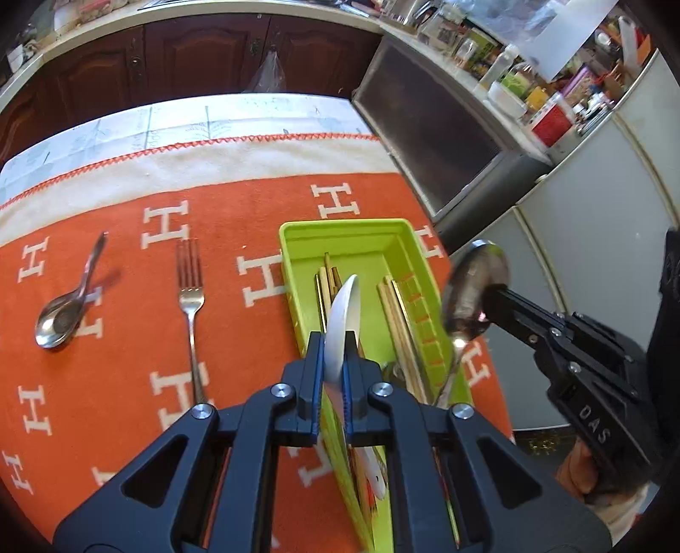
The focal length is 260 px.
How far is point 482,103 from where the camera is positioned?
42.9 cm

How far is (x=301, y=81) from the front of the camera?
28.99 inches

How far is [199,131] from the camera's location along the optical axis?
0.263 meters

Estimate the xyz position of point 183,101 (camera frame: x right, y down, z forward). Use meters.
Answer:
(-0.223, -0.249, 0.284)

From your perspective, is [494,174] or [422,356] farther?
[494,174]

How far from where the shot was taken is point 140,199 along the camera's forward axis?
200 mm

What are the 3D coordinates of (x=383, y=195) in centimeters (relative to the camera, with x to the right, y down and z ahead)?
(6.1, -8.8, 30.4)

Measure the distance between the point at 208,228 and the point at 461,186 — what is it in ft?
1.937

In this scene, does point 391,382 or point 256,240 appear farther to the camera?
point 256,240

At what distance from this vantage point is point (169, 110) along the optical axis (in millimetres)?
267

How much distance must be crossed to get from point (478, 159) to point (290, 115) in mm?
444

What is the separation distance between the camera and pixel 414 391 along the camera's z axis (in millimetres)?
199

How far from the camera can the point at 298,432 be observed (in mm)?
62

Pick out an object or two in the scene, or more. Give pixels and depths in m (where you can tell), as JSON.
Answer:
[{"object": "chopsticks", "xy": [400, 323], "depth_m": 0.226}, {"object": "white spoon", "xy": [344, 315]}]

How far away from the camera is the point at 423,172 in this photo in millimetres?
671

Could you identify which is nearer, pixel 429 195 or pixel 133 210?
pixel 133 210

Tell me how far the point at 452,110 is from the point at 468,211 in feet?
0.869

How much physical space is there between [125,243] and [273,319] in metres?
0.153
